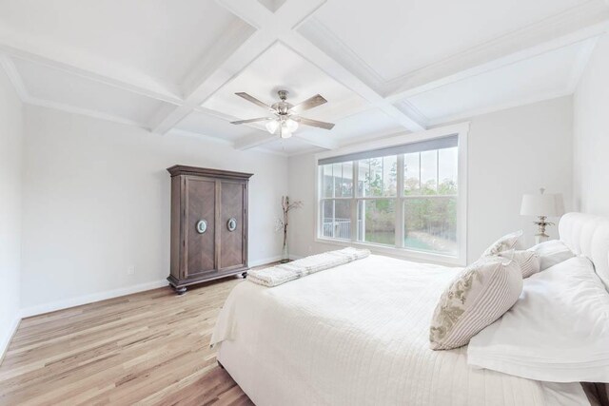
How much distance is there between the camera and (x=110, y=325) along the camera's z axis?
2.56m

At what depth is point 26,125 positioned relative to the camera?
2.75m

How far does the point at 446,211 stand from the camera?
11.5 feet

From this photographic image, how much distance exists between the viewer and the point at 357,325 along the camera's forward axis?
1230 millimetres

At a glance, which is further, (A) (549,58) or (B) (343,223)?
(B) (343,223)

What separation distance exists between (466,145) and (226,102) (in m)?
3.11

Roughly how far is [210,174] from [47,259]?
2.14 m

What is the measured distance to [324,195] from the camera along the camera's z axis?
16.9 feet

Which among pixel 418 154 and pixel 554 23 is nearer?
pixel 554 23

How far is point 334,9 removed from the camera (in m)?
1.58

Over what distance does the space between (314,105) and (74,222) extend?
10.8 feet

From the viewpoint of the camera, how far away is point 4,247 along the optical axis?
211cm

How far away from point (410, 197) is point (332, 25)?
9.38 feet

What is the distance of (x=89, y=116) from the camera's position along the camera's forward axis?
10.3ft

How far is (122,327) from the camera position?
2523 millimetres

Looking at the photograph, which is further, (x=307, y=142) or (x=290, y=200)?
(x=290, y=200)

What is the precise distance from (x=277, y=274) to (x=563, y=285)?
161cm

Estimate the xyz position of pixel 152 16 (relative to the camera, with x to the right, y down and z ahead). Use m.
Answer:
(-1.02, -1.25, 1.63)

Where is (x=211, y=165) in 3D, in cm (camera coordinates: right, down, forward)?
(-165, -66, 433)

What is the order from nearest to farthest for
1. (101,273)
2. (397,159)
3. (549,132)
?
(549,132) < (101,273) < (397,159)

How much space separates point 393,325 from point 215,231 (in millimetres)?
3186

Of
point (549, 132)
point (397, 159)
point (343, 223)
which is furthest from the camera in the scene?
point (343, 223)

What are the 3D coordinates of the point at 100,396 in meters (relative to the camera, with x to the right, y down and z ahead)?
(-1.38, 1.31, 1.65)
